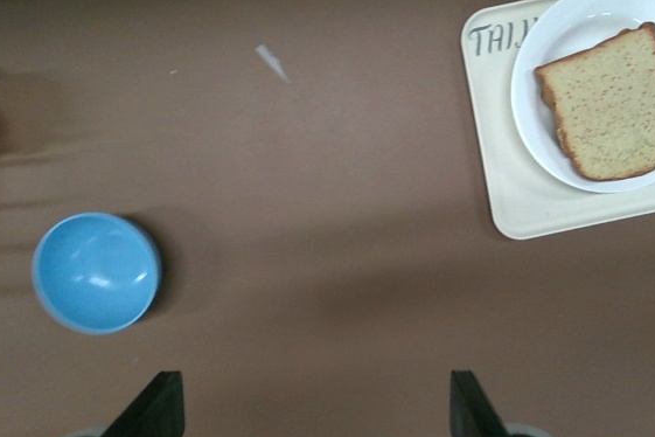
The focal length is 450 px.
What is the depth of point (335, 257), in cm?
54.1
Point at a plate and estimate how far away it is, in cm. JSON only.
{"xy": [577, 29], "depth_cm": 50.4}
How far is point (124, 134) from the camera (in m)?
0.530
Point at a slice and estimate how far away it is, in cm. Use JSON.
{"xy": [612, 99], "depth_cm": 46.2}
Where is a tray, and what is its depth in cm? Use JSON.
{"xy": [518, 206], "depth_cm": 53.1}
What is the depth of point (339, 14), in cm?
51.2
